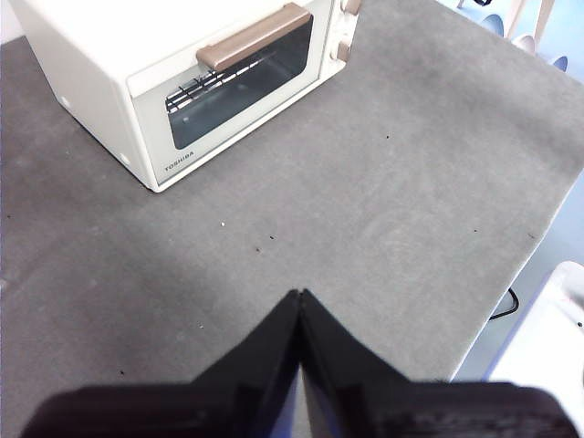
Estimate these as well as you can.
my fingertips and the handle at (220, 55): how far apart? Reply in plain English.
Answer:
Right now, the handle at (220, 55) is 335 mm from the gripper tips.
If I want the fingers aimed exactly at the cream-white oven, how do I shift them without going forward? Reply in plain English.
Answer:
In the plane normal to the approach direction, the tool must move to align with the cream-white oven by 122 mm to the left and 58 mm up.
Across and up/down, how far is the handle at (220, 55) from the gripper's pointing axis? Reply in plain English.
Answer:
To line the gripper up with the handle at (220, 55) in its own frame, it should move 75 mm to the left and 79 mm up.
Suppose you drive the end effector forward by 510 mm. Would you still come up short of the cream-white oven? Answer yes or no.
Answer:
No.
